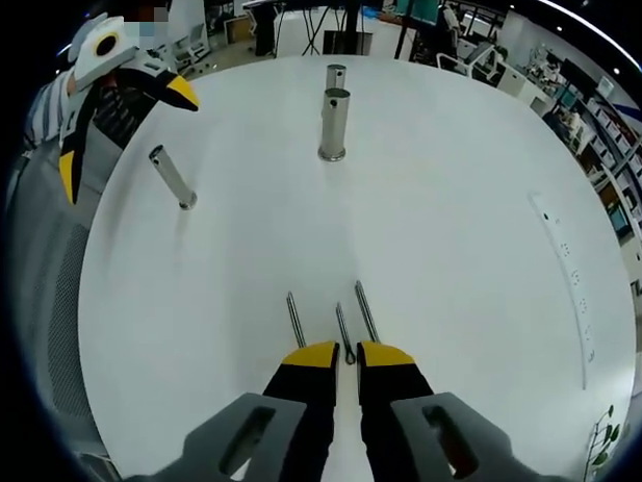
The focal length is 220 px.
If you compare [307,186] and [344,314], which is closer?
[344,314]

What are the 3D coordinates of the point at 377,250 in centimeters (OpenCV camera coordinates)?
(3.9, 0.7, 15.1)

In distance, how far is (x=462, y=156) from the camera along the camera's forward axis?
0.679ft

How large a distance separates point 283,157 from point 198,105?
10.8 cm

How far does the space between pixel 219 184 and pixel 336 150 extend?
0.11 meters

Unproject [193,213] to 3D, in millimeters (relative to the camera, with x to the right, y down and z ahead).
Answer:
(-109, -23, 165)

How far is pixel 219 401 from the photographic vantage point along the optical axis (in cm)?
10.2

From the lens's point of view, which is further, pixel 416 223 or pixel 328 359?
pixel 416 223

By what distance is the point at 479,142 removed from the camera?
0.23 m

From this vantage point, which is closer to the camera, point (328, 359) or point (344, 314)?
point (328, 359)

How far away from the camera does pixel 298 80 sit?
0.28 m

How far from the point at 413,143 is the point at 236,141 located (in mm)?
191

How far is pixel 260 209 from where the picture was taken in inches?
6.53

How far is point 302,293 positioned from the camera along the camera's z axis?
0.14 meters

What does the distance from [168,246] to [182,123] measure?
0.678ft

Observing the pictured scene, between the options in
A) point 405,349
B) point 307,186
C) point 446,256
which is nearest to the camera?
point 405,349

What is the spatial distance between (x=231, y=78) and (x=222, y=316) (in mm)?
410

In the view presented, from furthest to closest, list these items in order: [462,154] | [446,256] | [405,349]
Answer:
[462,154] > [446,256] > [405,349]

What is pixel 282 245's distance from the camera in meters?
0.15

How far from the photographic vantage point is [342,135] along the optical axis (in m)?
0.17

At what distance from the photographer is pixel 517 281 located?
0.14 metres

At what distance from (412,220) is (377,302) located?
73 millimetres

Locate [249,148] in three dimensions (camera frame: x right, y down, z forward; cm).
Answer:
(-7.3, -9.3, 20.1)
